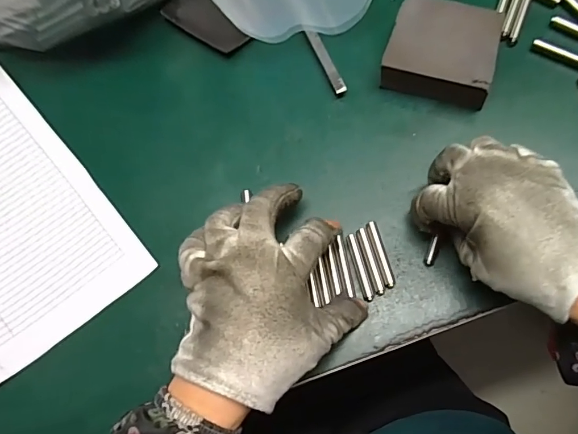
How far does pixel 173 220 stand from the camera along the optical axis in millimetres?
336

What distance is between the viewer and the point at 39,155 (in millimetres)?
364

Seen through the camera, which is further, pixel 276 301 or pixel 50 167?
pixel 50 167

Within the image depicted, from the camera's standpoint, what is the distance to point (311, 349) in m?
0.248

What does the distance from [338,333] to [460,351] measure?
2.939 feet

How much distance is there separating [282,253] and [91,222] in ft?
0.520

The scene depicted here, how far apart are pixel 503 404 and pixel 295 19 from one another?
3.244 feet

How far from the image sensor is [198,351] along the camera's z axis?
9.69 inches

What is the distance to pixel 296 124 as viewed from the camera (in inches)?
13.69

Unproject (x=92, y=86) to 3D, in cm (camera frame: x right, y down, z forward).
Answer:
(-14.5, -9.6, 38.1)

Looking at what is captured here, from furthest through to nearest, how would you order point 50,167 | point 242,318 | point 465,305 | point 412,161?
point 50,167 > point 412,161 > point 465,305 > point 242,318

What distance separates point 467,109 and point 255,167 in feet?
0.554

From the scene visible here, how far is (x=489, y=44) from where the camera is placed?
0.319 m

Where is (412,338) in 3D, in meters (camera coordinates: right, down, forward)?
(0.084, 0.083, 0.276)

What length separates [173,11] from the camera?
393mm

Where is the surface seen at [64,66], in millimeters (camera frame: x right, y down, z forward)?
(-167, -112, 388)

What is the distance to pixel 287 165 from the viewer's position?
13.27 inches

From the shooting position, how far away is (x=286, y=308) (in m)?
0.247

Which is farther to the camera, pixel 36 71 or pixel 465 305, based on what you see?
pixel 36 71

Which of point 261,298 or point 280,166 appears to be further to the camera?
point 280,166

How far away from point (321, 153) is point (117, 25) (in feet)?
0.653

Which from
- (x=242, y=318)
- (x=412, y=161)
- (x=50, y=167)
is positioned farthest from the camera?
(x=50, y=167)

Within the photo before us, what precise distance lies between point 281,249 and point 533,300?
0.488ft
